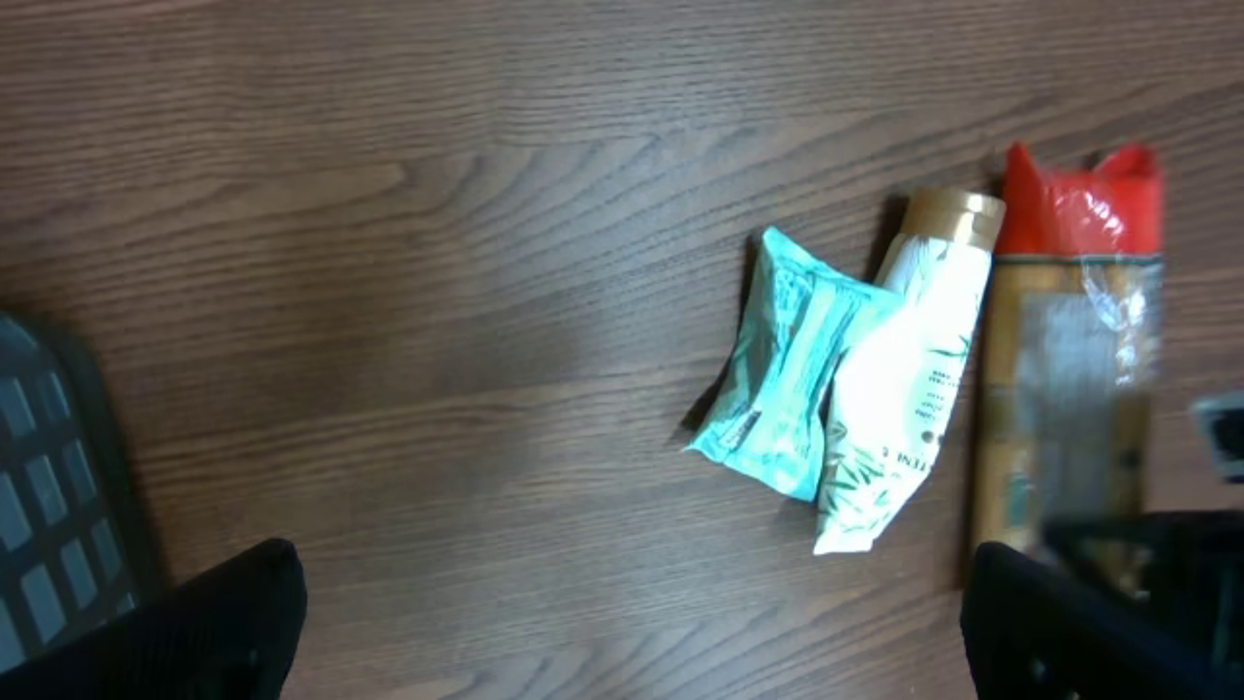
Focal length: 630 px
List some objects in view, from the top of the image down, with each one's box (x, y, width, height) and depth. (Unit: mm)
- white tube: [814, 191, 189, 363]; 338 mm
- teal plastic packet: [688, 228, 214, 274]; 325 mm

